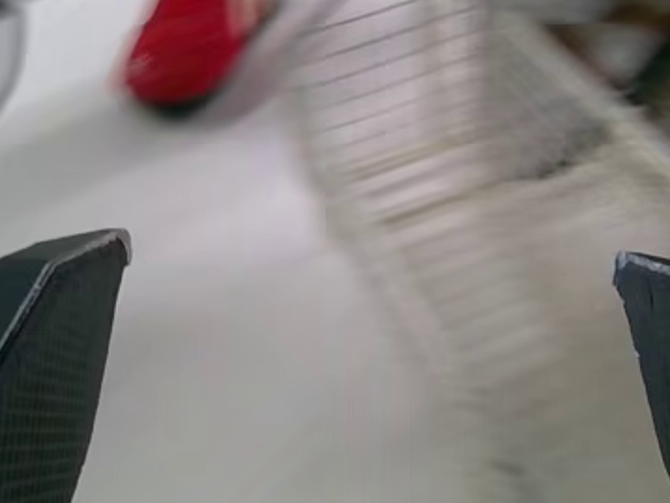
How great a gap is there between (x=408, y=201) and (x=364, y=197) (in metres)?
0.02

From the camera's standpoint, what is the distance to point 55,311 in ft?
0.25

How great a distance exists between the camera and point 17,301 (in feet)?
0.23

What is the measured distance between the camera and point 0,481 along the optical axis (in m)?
0.06

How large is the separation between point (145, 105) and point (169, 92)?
0.131 feet

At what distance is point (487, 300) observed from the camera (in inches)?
12.45

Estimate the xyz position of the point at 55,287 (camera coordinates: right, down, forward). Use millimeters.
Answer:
(-29, 4, 76)

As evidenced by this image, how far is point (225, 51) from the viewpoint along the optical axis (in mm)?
470

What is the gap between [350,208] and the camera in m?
0.37

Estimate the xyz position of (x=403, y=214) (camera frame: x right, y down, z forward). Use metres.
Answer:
(0.033, -0.019, 0.360)

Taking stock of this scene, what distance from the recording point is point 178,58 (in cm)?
44.3

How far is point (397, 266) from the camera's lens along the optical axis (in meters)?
0.34

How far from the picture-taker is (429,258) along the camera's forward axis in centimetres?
33.8

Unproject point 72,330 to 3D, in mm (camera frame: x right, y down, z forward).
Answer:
(-29, 9, 80)
